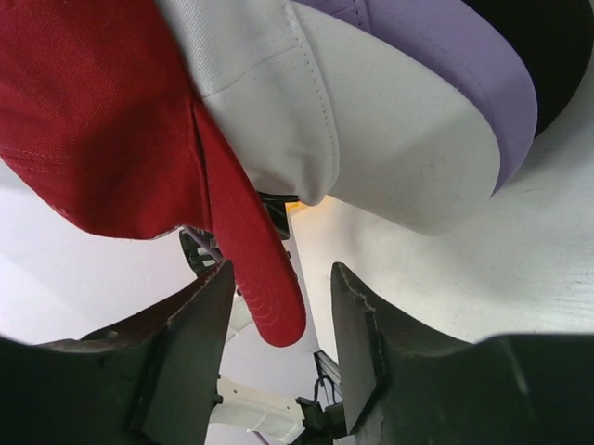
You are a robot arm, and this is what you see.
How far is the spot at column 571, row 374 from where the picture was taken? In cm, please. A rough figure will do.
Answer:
3
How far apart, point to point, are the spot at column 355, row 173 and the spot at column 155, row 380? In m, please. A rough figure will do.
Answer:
0.14
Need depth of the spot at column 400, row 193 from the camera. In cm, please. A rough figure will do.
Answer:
18
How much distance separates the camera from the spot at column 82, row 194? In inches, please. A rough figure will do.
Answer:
6
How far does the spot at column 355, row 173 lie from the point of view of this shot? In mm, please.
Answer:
182
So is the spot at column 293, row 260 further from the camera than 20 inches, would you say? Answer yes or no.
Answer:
yes
